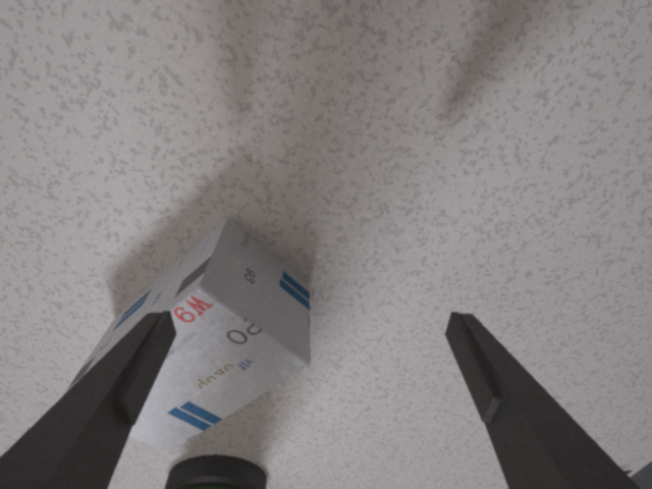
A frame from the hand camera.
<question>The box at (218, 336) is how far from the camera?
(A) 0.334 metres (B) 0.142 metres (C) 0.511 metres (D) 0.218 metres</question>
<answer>B</answer>
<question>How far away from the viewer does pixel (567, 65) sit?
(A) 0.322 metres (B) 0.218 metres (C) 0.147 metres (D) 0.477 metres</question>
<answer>C</answer>
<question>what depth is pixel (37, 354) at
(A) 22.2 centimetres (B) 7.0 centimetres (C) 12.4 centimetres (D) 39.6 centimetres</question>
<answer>A</answer>
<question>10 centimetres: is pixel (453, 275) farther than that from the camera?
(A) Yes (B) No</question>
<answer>A</answer>
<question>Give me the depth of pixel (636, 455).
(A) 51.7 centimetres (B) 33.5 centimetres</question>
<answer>B</answer>
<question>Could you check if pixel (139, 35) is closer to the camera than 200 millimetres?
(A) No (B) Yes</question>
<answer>B</answer>
